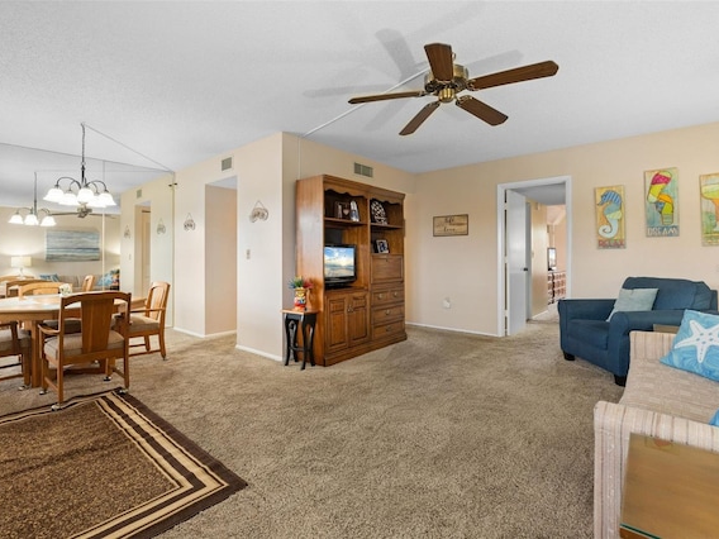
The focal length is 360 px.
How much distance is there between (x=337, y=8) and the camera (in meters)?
2.08

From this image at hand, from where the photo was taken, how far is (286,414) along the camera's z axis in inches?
105

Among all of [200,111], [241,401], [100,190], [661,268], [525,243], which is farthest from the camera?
[525,243]

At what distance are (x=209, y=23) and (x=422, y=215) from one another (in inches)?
179

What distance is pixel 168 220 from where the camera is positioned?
5839mm

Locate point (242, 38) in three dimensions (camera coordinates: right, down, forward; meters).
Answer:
(-0.78, -1.54, 2.37)

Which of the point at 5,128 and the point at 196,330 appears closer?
the point at 5,128

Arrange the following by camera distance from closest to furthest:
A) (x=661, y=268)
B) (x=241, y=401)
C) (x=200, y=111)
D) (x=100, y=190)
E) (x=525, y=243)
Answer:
(x=241, y=401) < (x=200, y=111) < (x=661, y=268) < (x=100, y=190) < (x=525, y=243)

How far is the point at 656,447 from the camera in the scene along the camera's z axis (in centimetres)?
117

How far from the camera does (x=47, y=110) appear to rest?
3374 millimetres

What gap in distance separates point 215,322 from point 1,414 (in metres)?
2.80

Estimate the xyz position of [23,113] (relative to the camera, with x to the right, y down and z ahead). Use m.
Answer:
(-3.28, -1.52, 3.43)

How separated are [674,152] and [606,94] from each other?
5.36 feet

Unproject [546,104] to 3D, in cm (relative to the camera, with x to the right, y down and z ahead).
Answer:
(179, -158, 344)

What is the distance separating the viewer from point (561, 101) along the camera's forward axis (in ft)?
11.1

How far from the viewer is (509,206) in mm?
5442

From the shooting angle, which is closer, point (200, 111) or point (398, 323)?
point (200, 111)

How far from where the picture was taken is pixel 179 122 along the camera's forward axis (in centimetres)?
376

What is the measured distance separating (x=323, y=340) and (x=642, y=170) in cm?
428

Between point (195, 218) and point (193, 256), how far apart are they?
579 mm

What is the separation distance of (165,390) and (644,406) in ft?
11.3

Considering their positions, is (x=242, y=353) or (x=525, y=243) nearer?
(x=242, y=353)

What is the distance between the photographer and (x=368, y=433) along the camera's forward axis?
2.37 metres
